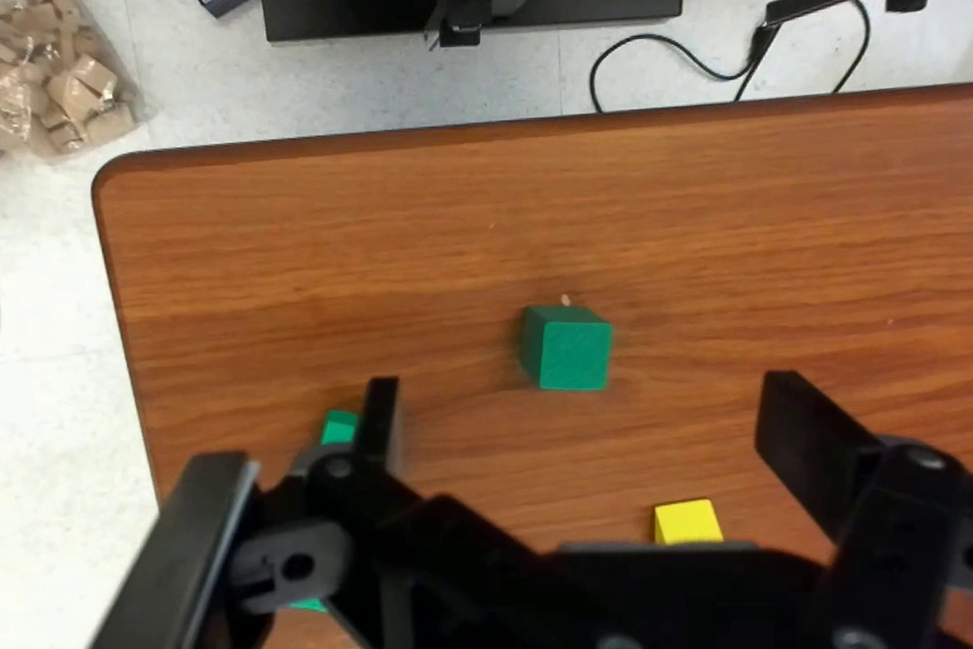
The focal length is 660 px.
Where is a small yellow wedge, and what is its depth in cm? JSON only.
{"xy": [687, 523], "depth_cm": 33.2}
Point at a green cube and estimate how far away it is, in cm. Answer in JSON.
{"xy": [576, 355], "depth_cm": 27.4}
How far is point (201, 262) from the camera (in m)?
0.271
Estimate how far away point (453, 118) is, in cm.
96.3
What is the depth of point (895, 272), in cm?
32.3
